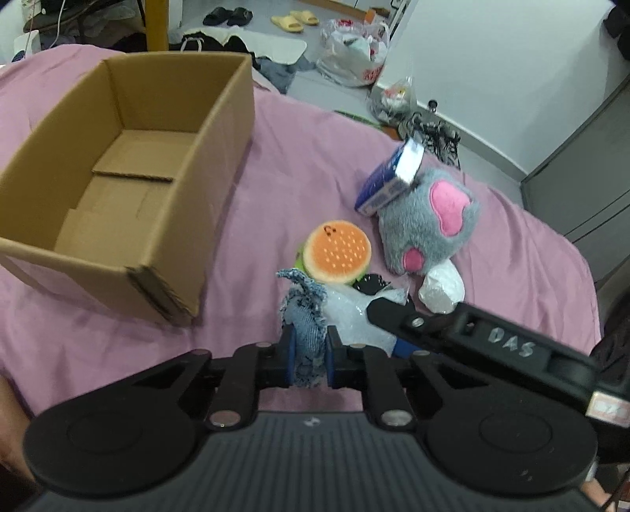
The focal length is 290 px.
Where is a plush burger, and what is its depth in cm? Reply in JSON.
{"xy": [338, 252], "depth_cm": 21.7}
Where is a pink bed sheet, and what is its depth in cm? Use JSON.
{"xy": [117, 354], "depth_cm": 16.9}
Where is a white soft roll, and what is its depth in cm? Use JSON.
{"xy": [440, 287], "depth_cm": 22.0}
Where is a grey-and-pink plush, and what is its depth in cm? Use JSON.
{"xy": [428, 224], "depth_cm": 21.2}
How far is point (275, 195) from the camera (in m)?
0.255
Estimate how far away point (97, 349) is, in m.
0.166
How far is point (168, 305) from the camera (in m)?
0.138
